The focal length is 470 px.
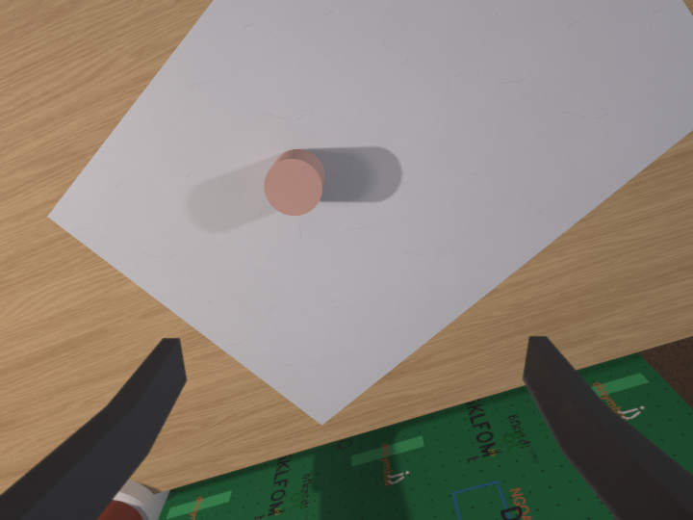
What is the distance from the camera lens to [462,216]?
39.6 cm

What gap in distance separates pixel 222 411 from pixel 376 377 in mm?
163

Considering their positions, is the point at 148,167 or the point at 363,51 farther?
the point at 148,167

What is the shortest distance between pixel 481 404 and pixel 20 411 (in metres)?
0.642

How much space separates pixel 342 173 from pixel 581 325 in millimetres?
264

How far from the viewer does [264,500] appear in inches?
30.72

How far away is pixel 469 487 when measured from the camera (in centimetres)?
65.9

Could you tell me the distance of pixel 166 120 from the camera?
1.205 ft

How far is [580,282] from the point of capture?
1.379 feet

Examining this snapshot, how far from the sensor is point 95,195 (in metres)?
0.392

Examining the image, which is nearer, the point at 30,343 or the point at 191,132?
the point at 191,132

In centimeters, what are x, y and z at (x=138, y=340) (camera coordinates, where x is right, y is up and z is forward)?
(-19.9, -7.7, 44.9)

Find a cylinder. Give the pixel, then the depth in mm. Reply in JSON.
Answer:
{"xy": [295, 182], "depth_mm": 346}

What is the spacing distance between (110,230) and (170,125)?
0.109 metres

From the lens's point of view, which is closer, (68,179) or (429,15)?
(429,15)

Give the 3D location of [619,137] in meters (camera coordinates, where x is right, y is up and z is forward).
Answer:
(0.214, 0.096, 0.369)

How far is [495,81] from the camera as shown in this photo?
13.93 inches

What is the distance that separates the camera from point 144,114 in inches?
14.38
